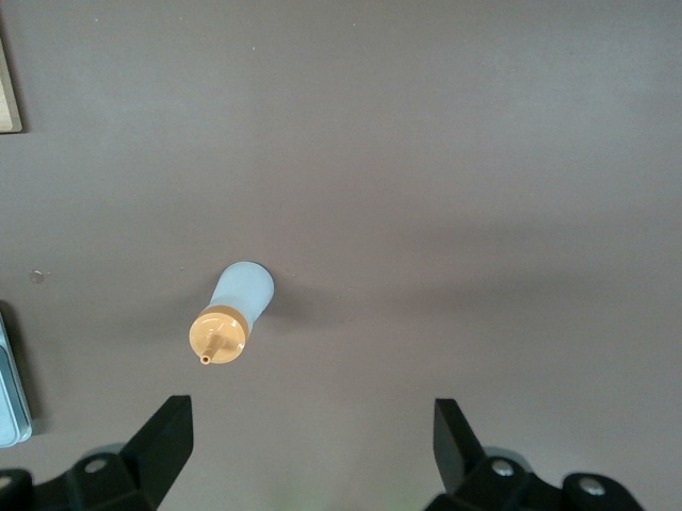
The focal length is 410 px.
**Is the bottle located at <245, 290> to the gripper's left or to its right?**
Left, I think.

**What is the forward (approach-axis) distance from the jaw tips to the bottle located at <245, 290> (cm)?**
The bottle located at <245, 290>: 29.6 cm.

